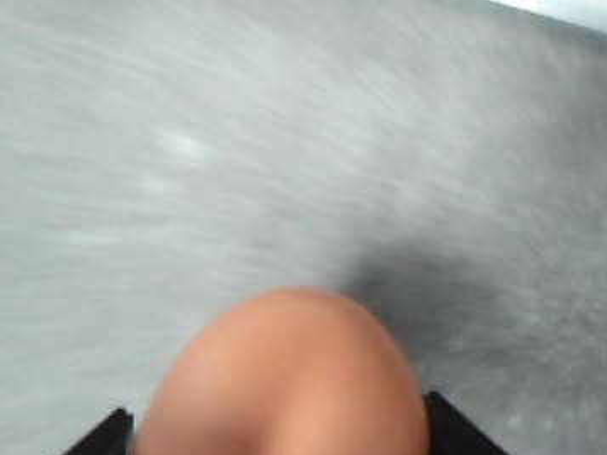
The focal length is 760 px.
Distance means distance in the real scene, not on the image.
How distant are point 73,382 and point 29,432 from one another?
0.014 m

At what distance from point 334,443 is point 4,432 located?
102 millimetres

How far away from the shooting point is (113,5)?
181 mm

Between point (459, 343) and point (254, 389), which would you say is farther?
point (459, 343)

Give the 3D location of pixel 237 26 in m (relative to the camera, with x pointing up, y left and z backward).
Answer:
(0.046, 0.015, -0.175)

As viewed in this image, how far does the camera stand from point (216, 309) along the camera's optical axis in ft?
0.534

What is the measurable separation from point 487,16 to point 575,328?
0.221 feet

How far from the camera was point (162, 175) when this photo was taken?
0.560 feet

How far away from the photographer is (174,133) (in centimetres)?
17.2

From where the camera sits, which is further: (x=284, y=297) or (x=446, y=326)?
(x=446, y=326)

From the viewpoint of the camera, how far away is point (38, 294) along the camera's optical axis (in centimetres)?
16.9

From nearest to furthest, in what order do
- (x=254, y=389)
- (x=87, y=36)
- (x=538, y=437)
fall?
(x=254, y=389)
(x=538, y=437)
(x=87, y=36)

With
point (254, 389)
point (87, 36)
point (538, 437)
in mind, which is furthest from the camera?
point (87, 36)

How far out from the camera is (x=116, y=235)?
169mm

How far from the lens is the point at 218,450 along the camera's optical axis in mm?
90

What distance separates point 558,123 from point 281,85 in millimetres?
59

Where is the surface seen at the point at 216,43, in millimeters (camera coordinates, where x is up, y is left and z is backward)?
(42, 20, -175)

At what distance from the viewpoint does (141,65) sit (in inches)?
6.95

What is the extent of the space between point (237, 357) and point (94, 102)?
99 mm

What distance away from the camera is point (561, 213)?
0.156 m

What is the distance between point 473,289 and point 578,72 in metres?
0.050

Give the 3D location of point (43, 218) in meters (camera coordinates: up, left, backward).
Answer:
(0.002, 0.059, -0.173)
